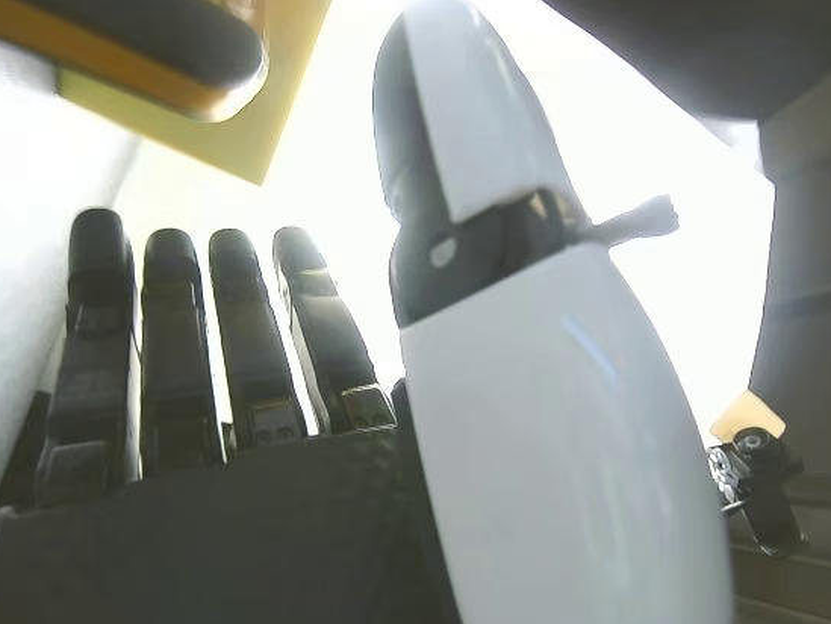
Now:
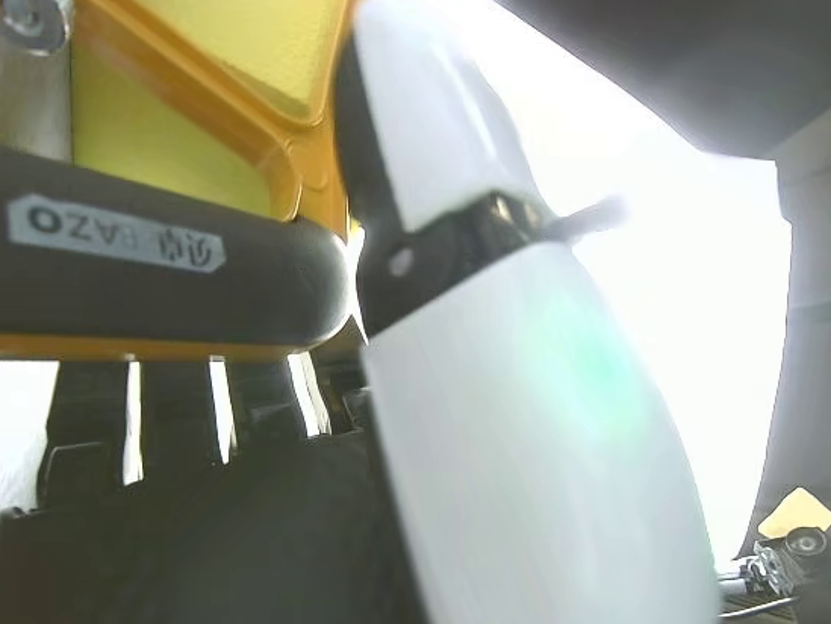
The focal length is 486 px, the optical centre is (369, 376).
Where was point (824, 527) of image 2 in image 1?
[774, 432]
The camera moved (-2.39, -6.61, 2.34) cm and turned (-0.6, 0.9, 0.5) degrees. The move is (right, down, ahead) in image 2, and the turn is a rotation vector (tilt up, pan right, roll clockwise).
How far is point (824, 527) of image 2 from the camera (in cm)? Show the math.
In image 1: (774, 432)
Lens distortion: too large to triangulate
Estimated depth: about 29.0 cm
